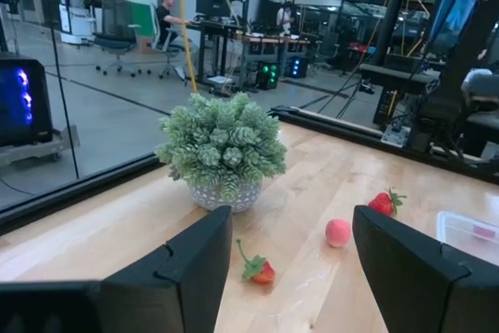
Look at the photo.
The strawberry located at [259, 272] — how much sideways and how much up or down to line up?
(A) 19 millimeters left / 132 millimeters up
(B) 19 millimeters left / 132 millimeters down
(B)
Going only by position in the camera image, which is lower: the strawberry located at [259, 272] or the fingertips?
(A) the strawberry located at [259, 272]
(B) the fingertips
(A)
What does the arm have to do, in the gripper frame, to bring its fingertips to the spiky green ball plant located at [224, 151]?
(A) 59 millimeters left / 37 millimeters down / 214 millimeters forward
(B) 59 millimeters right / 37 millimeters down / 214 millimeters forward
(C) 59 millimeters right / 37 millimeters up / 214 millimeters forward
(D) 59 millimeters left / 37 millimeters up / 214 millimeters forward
(A)
